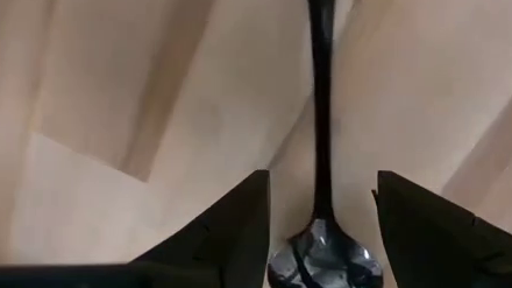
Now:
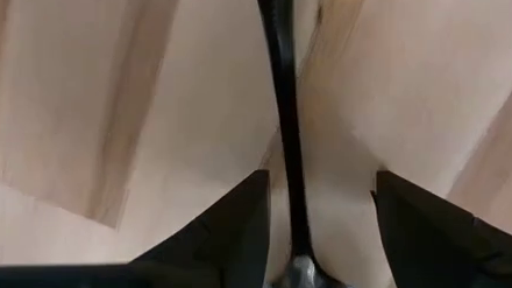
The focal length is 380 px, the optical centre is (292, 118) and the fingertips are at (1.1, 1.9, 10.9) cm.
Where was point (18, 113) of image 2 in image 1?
[62, 70]
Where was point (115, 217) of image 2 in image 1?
[147, 172]
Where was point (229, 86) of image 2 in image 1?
[268, 57]
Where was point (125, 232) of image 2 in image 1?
[154, 186]
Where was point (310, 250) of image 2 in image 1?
[329, 209]
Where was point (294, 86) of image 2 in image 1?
[330, 59]
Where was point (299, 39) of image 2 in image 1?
[338, 16]
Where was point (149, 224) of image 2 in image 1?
[178, 181]
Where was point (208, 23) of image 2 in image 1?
out of view
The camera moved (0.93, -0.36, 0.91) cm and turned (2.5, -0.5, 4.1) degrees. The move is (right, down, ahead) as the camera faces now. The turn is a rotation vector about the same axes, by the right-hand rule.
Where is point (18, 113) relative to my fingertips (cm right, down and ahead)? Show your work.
Match in image 1: (62, 70)
Lens distortion: small
Corrected for the turn = (62, 70) rotated by (-2.5, 0.5, -4.1) degrees = (65, 103)
Disparity in x = 65 - 18 = 47 px
Pixels from centre = 65 - 292 = -227 px
Depth = (focal length × move right - pixels from centre × move ahead) / disparity = (380 × 0.93 - (-227) × 0.91) / 47 = (353.4 - (-206.57)) / 47 = 559.97 / 47 = 11.9 cm
Right of the camera = (x - centre x) × depth / focal length = (18 - 292) × 11.9 / 380 = -8.6 cm
Down from the camera = (y - centre y) × depth / focal length = (113 - 118) × 11.9 / 380 = -0.2 cm
From the fingertips = (right, down, depth) - fingertips = (-8.6, -0.2, 11.9) - (1.1, 1.9, 10.9) = (-9.7, -2.1, 1.0) cm
Between the fingers? no
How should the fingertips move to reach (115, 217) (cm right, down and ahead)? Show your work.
Match in image 1: (147, 172)
Lens distortion: small
Corrected for the turn = (147, 172) rotated by (-2.5, 0.5, -4.1) degrees = (155, 199)
Disparity in x = 155 - 115 = 40 px
Pixels from centre = 155 - 292 = -137 px
Depth = (focal length × move right - pixels from centre × move ahead) / disparity = (380 × 0.93 - (-137) × 0.91) / 40 = (353.4 - (-124.67)) / 40 = 478.07 / 40 = 12.0 cm
Right of the camera = (x - centre x) × depth / focal length = (115 - 292) × 12.0 / 380 = -5.6 cm
Down from the camera = (y - centre y) × depth / focal length = (217 - 118) × 12.0 / 380 = 3.1 cm
From the fingertips = (right, down, depth) - fingertips = (-5.6, 3.1, 12.0) - (1.1, 1.9, 10.9) = (-6.7, 1.2, 1.1) cm
Between the fingers? no
